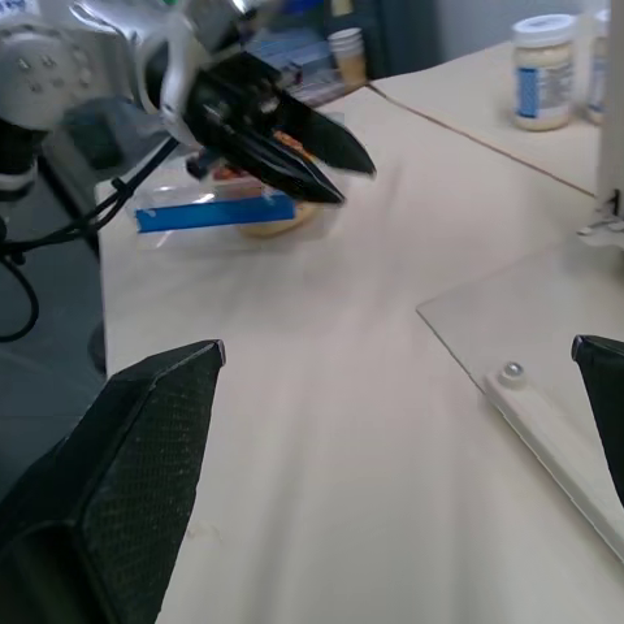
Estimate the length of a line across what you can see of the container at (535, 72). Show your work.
True size ≈ 5.1 cm
Opposite edges: (516, 72), (572, 72)
Size in the image = 572 - 516 = 56 px
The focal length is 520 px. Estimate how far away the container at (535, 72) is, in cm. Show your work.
Depth = focal length × true size / size in the image = 520 × 5.1 / 56 = 47.4 cm
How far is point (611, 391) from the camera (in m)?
0.09
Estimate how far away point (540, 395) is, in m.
0.25
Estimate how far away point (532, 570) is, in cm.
20.0
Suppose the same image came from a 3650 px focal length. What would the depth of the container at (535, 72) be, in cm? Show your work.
Depth = focal length × true size / size in the image = 3650 × 5.1 / 56 = 332.4 cm
